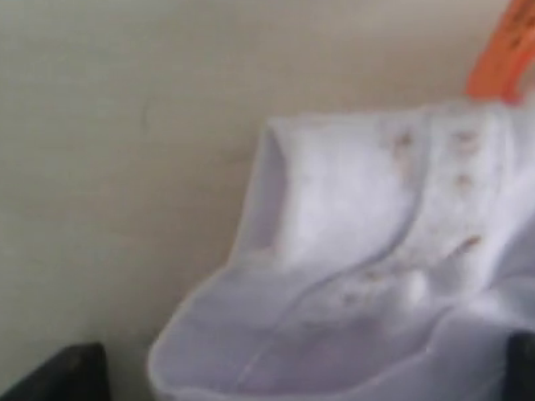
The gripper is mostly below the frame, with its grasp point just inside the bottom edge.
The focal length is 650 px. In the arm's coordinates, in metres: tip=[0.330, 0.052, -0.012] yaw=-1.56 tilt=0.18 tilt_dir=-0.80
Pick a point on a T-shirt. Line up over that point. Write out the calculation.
T-shirt: at (327, 375)
Going straight down, the gripper lands at: (305, 386)
Error right in the picture: about 0.003 m
Error up in the picture: about 0.005 m
Picture right, in the arm's axes = (cos(yaw), sin(yaw)) = (cos(-1.56), sin(-1.56)) = (0.011, -1.000)
Picture up, in the arm's axes = (-sin(yaw), cos(yaw)) = (1.000, 0.011)
Move = error right * picture right + error up * picture up = 0.003 * (0.011, -1.000) + 0.005 * (1.000, 0.011) = (0.005, -0.003) m
Goal = tip + move = (0.330, 0.052) + (0.005, -0.003) = (0.335, 0.049) m
Length of the move = sqrt(0.005^2 + (-0.003)^2) = 0.006 m
Lined up to begin with (within 0.02 m)? 0.006 < 0.02, so yes
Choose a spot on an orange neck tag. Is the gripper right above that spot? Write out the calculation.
Orange neck tag: at (527, 31)
Going straight down, the gripper lands at: (305, 386)
Error right in the picture: about 0.042 m
Error up in the picture: about 0.064 m
Picture right, in the arm's axes = (cos(yaw), sin(yaw)) = (cos(-1.56), sin(-1.56)) = (0.011, -1.000)
Picture up, in the arm's axes = (-sin(yaw), cos(yaw)) = (1.000, 0.011)
Move = error right * picture right + error up * picture up = 0.042 * (0.011, -1.000) + 0.064 * (1.000, 0.011) = (0.064, -0.041) m
Goal = tip + move = (0.330, 0.052) + (0.064, -0.041) = (0.394, 0.011) m
Length of the move = sqrt(0.064^2 + (-0.041)^2) = 0.076 m
Lined up (within 0.02 m)? 0.076 >= 0.02, so no
